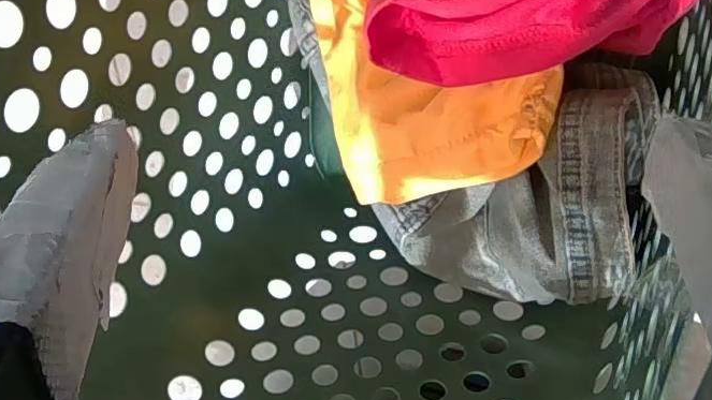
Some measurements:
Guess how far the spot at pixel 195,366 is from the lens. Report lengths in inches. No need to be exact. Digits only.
14

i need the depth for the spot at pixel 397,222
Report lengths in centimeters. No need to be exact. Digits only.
41

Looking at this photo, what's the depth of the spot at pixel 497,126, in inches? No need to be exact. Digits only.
12

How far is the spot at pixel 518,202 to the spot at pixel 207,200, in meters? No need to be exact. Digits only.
0.17

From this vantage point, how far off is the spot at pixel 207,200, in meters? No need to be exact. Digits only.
0.40

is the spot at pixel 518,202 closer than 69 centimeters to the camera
yes

